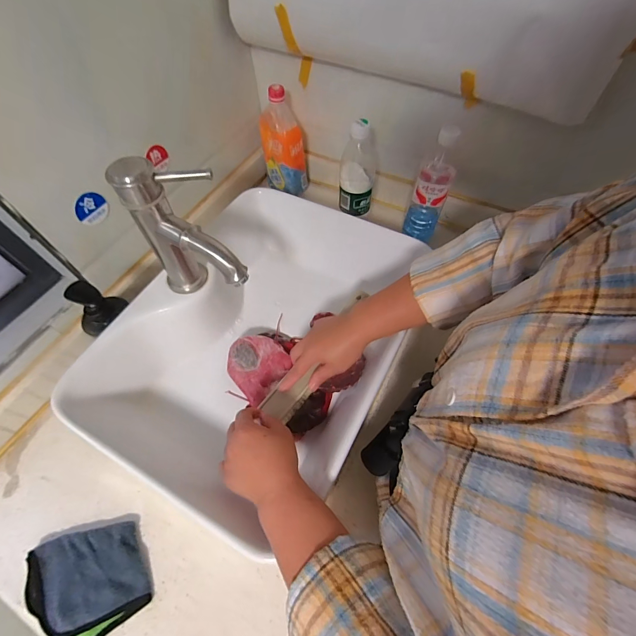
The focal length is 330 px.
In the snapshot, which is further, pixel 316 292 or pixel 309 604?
pixel 316 292

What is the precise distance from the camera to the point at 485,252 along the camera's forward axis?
1.138 feet

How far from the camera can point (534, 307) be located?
0.721ft

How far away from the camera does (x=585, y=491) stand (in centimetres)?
15.3

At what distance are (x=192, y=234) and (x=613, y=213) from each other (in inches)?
15.34

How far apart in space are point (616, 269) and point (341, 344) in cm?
27.4

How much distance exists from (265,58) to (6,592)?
3.000ft

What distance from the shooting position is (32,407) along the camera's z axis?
1.705ft

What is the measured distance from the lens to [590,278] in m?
0.20

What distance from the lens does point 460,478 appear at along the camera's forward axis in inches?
7.54

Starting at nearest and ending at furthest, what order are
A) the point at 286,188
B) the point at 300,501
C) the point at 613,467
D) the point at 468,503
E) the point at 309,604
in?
1. the point at 613,467
2. the point at 468,503
3. the point at 309,604
4. the point at 300,501
5. the point at 286,188

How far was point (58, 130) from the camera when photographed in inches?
16.93

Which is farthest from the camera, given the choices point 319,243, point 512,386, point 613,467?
point 319,243

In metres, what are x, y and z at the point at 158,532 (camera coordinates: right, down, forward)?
(-0.213, 0.287, 0.442)

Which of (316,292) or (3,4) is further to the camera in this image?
(316,292)

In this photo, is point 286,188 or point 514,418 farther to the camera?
point 286,188

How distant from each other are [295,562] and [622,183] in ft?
1.33

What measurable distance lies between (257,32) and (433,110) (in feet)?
1.10

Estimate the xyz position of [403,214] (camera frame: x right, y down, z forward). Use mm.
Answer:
(193, -234, 744)

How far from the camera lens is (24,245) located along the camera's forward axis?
474 millimetres

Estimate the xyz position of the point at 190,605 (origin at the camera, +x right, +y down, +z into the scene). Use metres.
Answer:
(-0.156, 0.351, 0.403)

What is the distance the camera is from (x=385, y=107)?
611 millimetres

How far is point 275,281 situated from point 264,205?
146 mm
